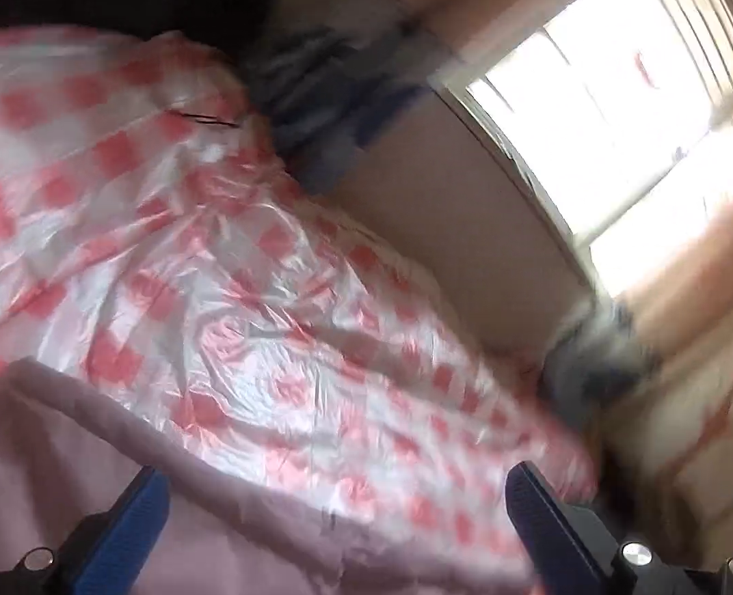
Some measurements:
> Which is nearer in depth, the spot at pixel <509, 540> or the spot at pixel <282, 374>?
spot at pixel <282, 374>
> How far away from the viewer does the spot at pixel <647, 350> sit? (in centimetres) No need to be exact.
122
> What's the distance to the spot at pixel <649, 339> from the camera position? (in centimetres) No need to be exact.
120
